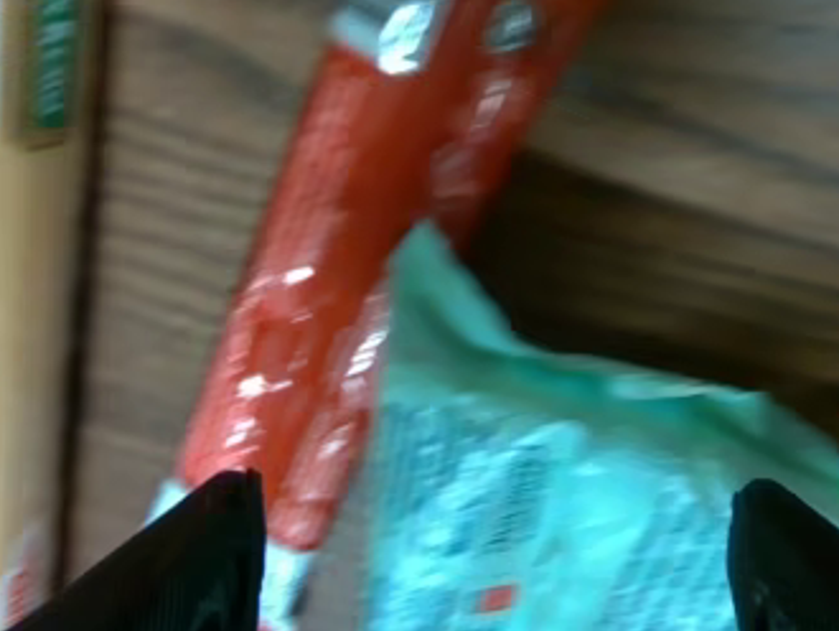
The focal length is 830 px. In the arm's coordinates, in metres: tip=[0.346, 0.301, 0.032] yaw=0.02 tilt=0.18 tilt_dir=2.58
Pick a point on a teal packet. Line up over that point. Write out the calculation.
Teal packet: at (558, 461)
Going straight down, the gripper lands at: (516, 457)
Error right in the picture ≈ 0.005 m
Error up in the picture ≈ 0.000 m
Picture right, in the arm's axes = (cos(yaw), sin(yaw)) = (cos(0.02), sin(0.02)) = (1.000, 0.020)
Picture up, in the arm's axes = (-sin(yaw), cos(yaw)) = (-0.020, 1.000)
Move = error right × picture right + error up × picture up = 0.005 × (1.000, 0.020) + 0.000 × (-0.020, 1.000) = (0.005, 0.000) m
Target = tip + move = (0.346, 0.301) + (0.005, 0.000) = (0.351, 0.301) m
Distance to move = √(0.005² + 0.000²) = 0.005 m
Already lined up (within 0.02 m)? 0.005 < 0.02, so yes
